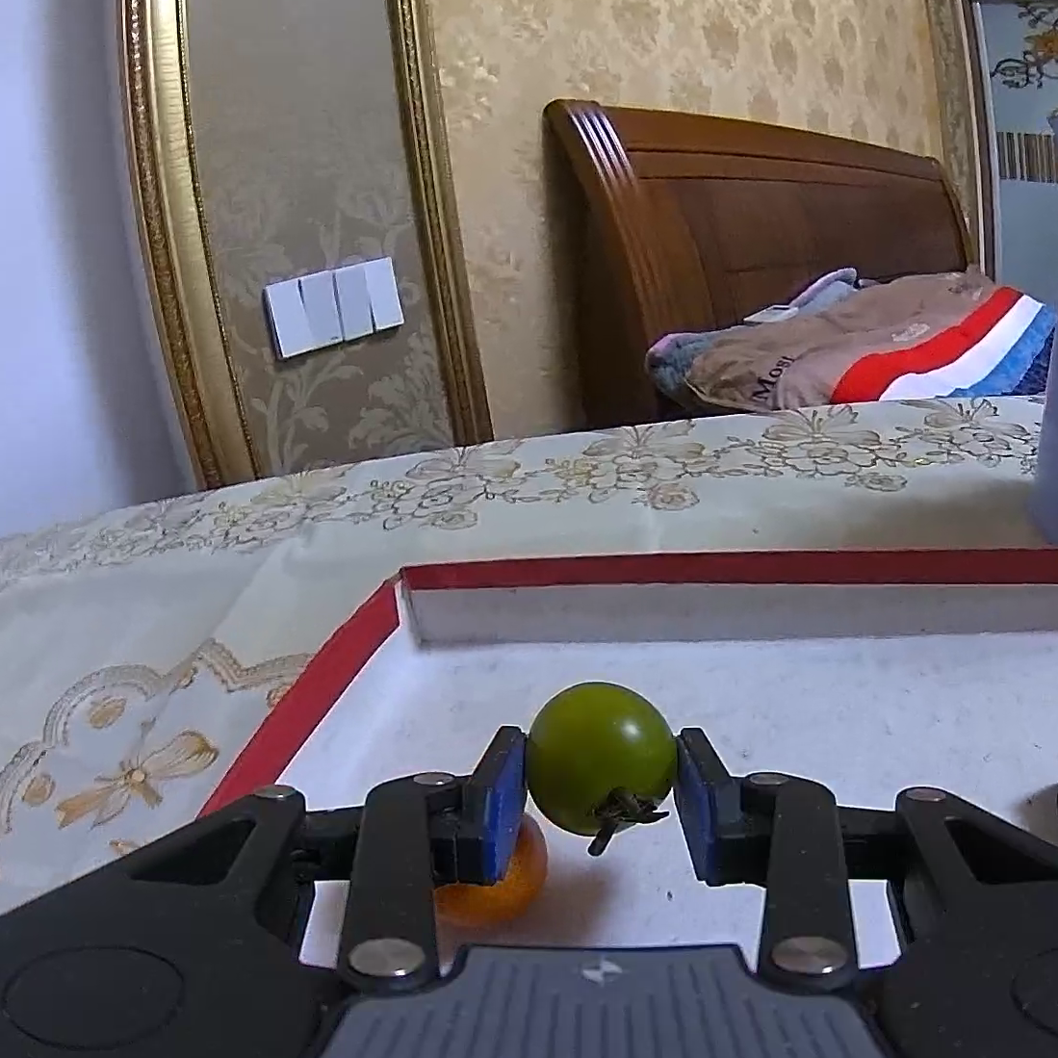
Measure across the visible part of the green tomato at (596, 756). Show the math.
Real size ≈ 3.1 cm
Edges: (559, 692), (636, 823)
Size in the image = √((636 - 559)² + (823 - 692)²) = 152 px
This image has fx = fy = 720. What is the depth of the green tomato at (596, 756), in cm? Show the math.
Distance from the camera = focal length · real size / size in the image = 720 · 3.1 / 152 = 14.7 cm
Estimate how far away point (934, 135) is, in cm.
203.4
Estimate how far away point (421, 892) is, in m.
0.072
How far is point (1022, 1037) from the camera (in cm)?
4.3
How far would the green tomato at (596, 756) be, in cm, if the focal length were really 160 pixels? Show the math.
Distance from the camera = focal length · real size / size in the image = 160 · 3.1 / 152 = 3.3 cm
